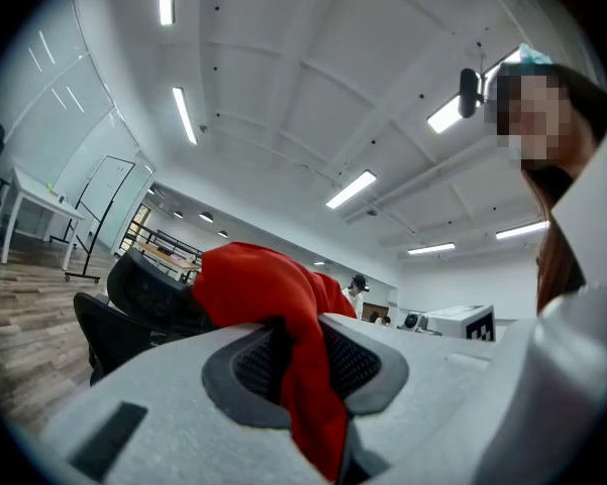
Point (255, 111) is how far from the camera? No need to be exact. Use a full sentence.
Point (255, 111) sits 2.4 m from the camera.
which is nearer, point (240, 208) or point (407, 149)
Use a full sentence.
Of point (240, 208) and point (407, 149), the shallower in depth is point (407, 149).
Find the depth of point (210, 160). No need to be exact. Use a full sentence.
The camera sees point (210, 160) at a depth of 3.6 m.
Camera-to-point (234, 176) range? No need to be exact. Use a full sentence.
The z-distance from the camera to point (234, 176) is 3.8 m.
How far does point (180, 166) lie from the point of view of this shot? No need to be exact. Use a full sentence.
From the viewpoint of this photo, point (180, 166) is 3.3 m away.
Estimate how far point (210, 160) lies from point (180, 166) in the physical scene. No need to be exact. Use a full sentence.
The 3D distance between point (180, 166) and point (210, 160) comes to 0.9 m.
